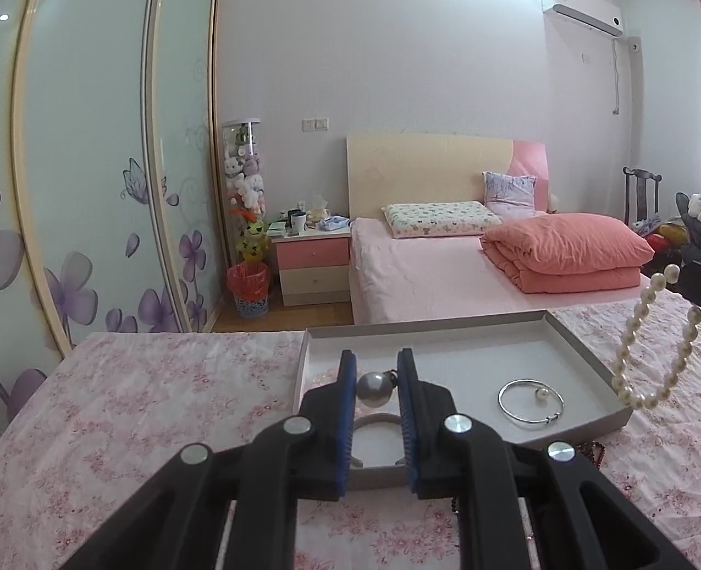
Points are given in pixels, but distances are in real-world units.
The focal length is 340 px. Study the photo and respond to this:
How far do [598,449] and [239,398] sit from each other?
1.218 feet

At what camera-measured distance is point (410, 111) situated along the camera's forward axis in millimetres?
2022

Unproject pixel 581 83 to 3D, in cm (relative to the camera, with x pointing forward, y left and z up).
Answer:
(191.9, -186.7, 166.1)

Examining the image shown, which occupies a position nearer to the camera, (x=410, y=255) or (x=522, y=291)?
(x=522, y=291)

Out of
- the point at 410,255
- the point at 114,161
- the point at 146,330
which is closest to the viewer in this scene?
the point at 114,161

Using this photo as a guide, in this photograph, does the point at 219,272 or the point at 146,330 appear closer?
the point at 146,330

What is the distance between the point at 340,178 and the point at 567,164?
1.827m

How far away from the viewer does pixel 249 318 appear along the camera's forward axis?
6.556ft

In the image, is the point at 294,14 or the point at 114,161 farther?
the point at 294,14

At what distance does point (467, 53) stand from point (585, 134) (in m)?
1.219

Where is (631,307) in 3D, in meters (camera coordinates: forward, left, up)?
(0.451, -0.501, -0.044)

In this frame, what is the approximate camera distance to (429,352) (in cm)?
40.0

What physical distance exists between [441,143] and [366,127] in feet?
1.682

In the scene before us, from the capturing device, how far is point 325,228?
2024mm

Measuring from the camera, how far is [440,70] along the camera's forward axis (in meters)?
1.909

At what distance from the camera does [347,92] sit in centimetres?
195.5

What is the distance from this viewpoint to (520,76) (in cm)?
191.8

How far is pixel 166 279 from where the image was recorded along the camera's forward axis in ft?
4.710

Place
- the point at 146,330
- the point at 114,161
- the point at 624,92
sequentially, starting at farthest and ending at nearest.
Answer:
1. the point at 624,92
2. the point at 146,330
3. the point at 114,161

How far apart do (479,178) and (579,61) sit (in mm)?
1495

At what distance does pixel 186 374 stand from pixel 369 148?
1.965m

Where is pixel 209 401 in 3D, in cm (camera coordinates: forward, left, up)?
(33.6, 15.7, -12.8)

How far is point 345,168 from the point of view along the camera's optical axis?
7.069 ft
